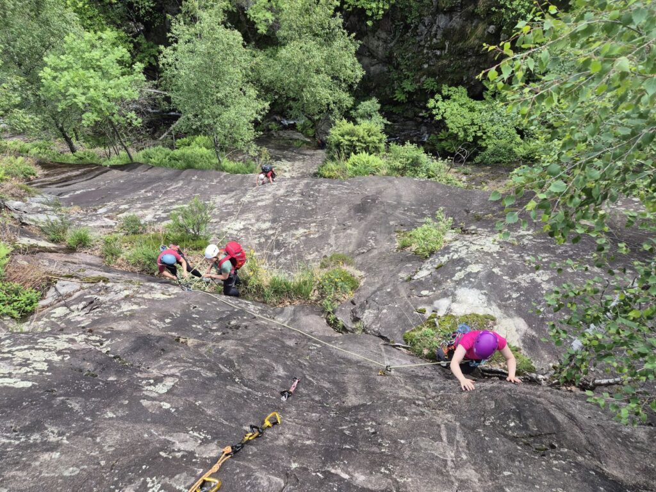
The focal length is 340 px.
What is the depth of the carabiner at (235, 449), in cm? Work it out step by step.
Edges: (224, 452), (244, 444)
Actual size ≈ 16.0 cm
Apparent size = √((244 − 224)² + (452 − 444)²) = 22 px
Distance = focal length × actual size ÷ apparent size = 340 × 16.0 ÷ 22 = 247.3 cm
